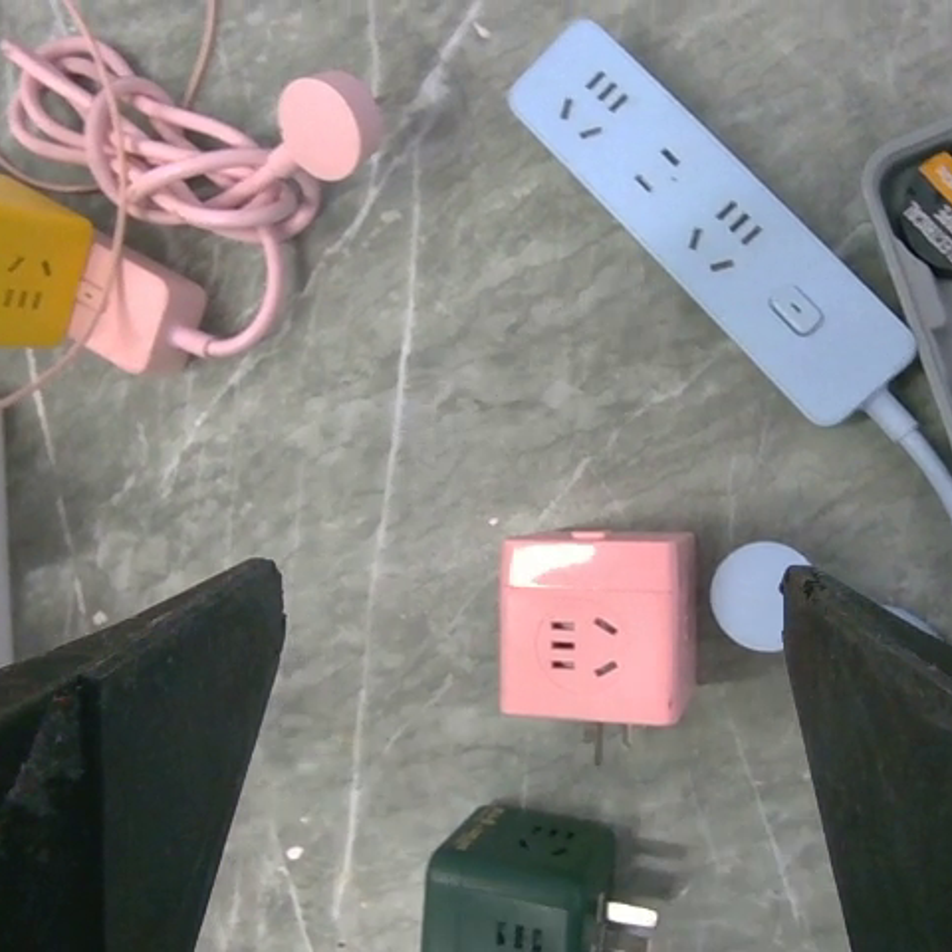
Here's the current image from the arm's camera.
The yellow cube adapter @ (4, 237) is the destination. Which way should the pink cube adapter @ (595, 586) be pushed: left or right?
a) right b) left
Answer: b)
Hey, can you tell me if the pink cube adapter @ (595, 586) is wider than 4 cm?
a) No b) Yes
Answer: b)
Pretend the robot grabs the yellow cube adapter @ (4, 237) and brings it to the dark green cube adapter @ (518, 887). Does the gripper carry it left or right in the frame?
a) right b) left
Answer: a)
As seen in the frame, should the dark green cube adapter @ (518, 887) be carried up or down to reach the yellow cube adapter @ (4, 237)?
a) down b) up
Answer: b)
